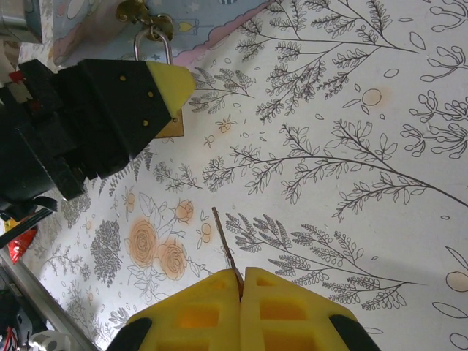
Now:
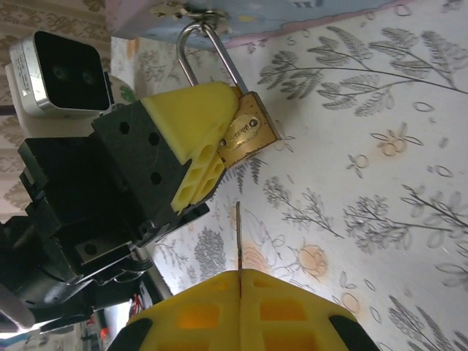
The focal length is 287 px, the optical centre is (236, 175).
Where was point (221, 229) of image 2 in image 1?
[117, 217]
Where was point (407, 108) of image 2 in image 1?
[230, 106]
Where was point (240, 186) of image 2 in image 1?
[136, 176]
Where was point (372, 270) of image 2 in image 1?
[217, 202]
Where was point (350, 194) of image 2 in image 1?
[205, 159]
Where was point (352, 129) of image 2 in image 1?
[206, 121]
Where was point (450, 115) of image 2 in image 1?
[246, 107]
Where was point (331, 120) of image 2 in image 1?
[196, 118]
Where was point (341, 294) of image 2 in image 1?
[201, 225]
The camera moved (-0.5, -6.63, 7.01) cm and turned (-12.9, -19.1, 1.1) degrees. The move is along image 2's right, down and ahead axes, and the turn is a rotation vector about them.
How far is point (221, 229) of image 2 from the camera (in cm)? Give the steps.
Match in image 1: (117, 217)
Lens distortion: small
With the camera's turn undone = (117, 217) rotated by (12.9, 19.1, -1.1) degrees = (220, 152)
Disparity in y = 152 - 229 = -77 px
Pixels from centre = 152 - 175 = -23 px
Depth = (focal length * move down - pixels from centre * move ahead) / disparity = (287 * (-6.63) - (-23) * 7.01) / (-77) = (-1902.81 - (-161.23)) / (-77) = -1741.58 / (-77) = 22.6 cm
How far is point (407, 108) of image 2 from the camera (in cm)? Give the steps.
Match in image 1: (230, 106)
Lens distortion: small
With the camera's turn undone = (230, 106) rotated by (12.9, 19.1, -1.1) degrees = (331, 25)
Disparity in y = 25 - 108 = -83 px
Pixels from centre = 25 - 175 = -150 px
Depth = (focal length * move down - pixels from centre * move ahead) / disparity = (287 * (-6.63) - (-150) * 7.01) / (-83) = (-1902.81 - (-1051.5)) / (-83) = -851.31 / (-83) = 10.3 cm
